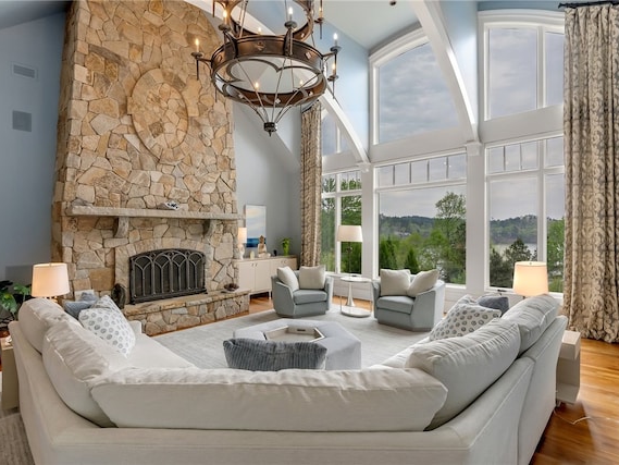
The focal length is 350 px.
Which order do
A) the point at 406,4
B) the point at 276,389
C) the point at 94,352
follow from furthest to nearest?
the point at 406,4
the point at 94,352
the point at 276,389

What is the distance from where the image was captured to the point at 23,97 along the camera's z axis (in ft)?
15.1

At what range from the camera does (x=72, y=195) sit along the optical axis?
4383mm

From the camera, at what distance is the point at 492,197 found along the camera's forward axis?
530 cm

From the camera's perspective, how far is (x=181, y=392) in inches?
45.7

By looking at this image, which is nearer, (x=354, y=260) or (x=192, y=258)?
(x=192, y=258)

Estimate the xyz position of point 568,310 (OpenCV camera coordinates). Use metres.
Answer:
(3.30, 1.00, 4.36)

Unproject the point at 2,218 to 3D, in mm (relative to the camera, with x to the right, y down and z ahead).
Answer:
(-3826, -178, 4467)

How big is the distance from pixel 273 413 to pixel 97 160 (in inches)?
182

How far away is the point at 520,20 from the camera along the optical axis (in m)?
4.95

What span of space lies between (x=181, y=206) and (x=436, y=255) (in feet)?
13.9

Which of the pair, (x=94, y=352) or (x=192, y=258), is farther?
(x=192, y=258)

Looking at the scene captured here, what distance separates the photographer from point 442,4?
14.7 feet

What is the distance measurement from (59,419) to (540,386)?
234 centimetres

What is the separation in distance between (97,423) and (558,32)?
21.2 ft

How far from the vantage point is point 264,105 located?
3.25m

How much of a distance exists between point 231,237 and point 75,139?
2.56 m

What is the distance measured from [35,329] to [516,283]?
358cm

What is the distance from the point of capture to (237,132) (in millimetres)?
7187

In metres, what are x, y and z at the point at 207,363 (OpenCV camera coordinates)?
(-1.06, 1.35, 3.65)

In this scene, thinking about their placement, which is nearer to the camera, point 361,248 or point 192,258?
point 192,258

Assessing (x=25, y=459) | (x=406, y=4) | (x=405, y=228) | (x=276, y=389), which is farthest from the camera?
(x=405, y=228)

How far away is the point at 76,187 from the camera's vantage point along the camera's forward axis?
174 inches
